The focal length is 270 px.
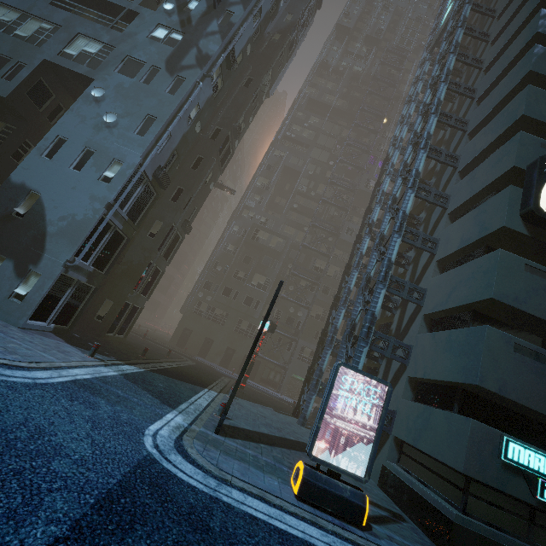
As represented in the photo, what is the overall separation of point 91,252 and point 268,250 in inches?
1014

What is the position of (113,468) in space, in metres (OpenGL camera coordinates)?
(-2.72, -3.34, -4.66)

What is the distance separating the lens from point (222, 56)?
15578 mm

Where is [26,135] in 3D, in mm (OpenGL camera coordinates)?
(-13530, 7574, -15008)

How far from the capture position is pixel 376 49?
171 feet

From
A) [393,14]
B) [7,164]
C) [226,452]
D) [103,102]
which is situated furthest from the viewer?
[393,14]

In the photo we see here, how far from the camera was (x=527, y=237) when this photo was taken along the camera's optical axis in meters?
10.3

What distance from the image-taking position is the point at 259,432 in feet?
36.4

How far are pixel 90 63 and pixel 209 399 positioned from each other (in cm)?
1868

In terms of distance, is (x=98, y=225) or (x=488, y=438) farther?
(x=98, y=225)

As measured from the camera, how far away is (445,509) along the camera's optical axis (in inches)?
304

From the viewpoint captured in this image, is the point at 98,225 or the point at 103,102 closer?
the point at 98,225

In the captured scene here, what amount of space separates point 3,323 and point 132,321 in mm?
9243

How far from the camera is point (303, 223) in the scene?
41.6 metres

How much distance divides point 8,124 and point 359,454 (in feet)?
80.9

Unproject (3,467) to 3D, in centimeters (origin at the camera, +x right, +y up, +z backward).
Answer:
(-360, -260, -366)

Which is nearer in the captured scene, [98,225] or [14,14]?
[98,225]

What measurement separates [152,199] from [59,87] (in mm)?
8339

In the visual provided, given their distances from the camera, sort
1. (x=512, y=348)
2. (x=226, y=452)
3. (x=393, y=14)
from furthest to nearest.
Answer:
(x=393, y=14)
(x=512, y=348)
(x=226, y=452)

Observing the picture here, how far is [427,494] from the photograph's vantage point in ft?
27.9

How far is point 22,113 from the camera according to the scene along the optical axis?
14.4 metres

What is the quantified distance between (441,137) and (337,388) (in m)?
20.3

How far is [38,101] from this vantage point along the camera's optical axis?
49.2 ft
